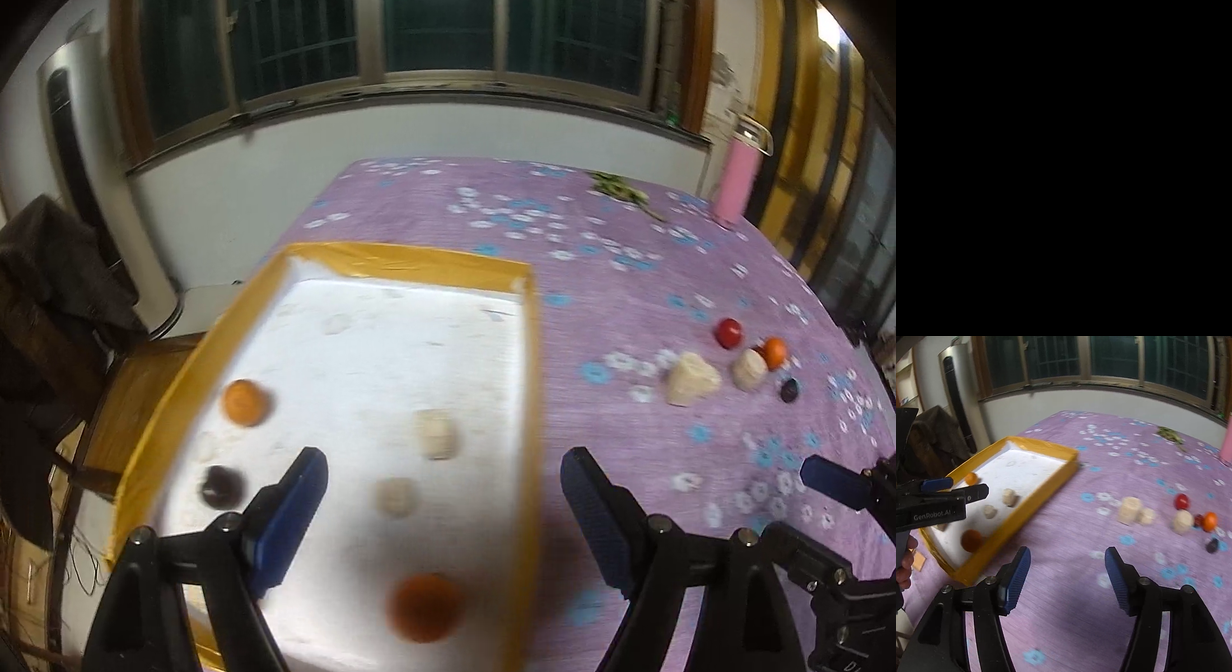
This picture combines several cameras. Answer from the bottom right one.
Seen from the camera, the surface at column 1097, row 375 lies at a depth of 102.4 cm.
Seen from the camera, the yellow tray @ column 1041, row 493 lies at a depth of 24.8 cm.
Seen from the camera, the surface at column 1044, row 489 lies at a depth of 25.1 cm.
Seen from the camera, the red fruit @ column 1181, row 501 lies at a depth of 21.6 cm.
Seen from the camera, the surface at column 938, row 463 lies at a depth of 74.2 cm.
